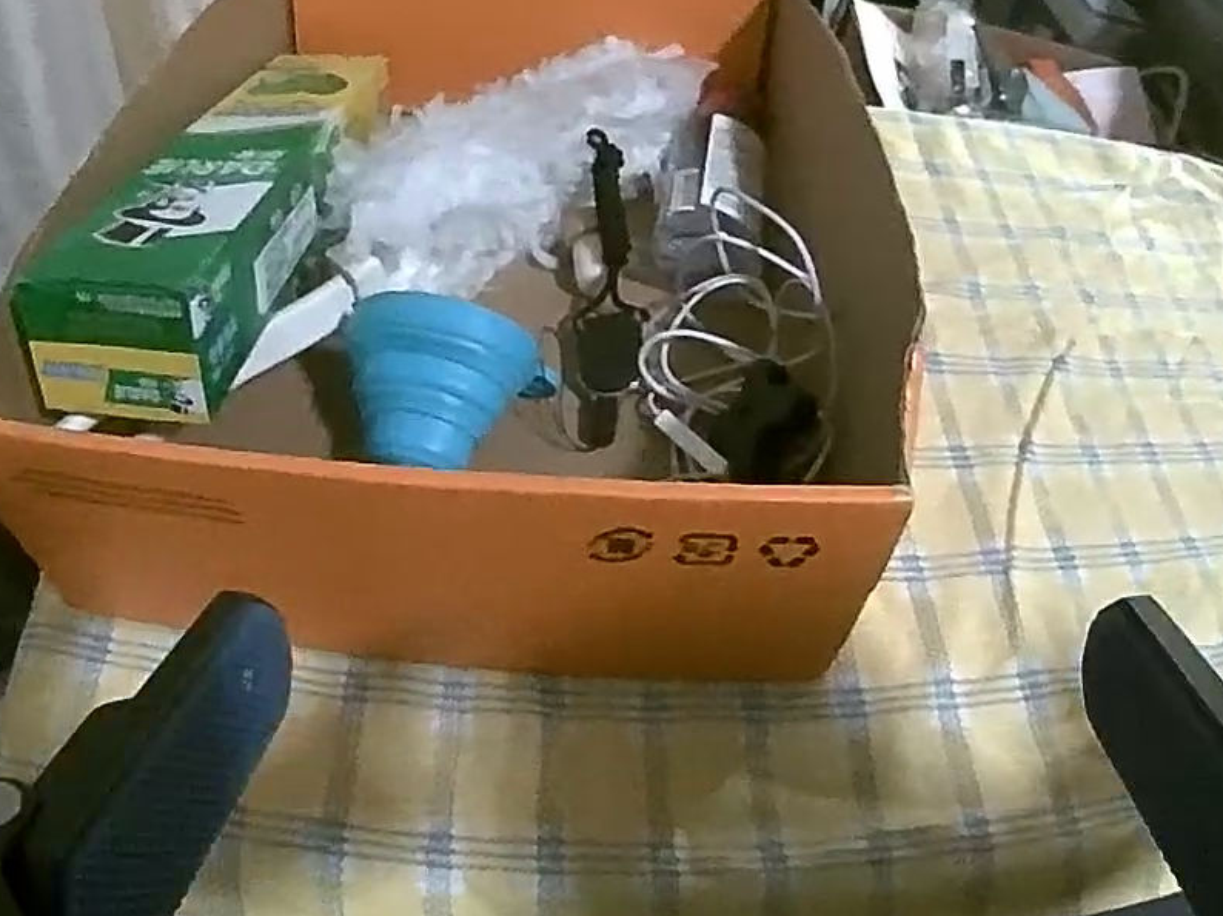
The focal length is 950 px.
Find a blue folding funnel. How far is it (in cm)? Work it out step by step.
Pixel: (439, 365)
Endpoints: (356, 395), (540, 355)
Apparent span = sqrt((540 - 356)^2 + (395 - 355)^2) = 188 px
Actual span: about 5.8 cm
Depth = focal length * actual span / apparent span = 950 * 5.8 / 188 = 29.3 cm
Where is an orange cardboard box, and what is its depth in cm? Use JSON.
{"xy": [541, 561], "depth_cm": 20.8}
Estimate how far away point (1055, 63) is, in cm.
89.3
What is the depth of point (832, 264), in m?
0.319
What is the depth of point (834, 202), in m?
0.329
